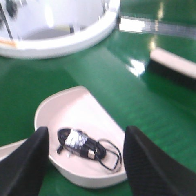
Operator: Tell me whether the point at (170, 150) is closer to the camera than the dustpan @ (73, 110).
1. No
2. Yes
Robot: 2.
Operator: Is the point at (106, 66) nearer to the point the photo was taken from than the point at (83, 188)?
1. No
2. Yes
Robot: 1.
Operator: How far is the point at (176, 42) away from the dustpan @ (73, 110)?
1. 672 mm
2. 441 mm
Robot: 2.
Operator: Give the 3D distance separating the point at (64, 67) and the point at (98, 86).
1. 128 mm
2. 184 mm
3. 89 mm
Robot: 1.
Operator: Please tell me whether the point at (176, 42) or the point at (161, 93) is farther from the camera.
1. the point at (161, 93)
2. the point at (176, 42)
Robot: 2.
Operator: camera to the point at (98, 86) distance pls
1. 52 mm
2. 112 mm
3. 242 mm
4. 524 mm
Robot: 4.
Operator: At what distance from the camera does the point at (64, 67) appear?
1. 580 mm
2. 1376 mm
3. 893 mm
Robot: 1.
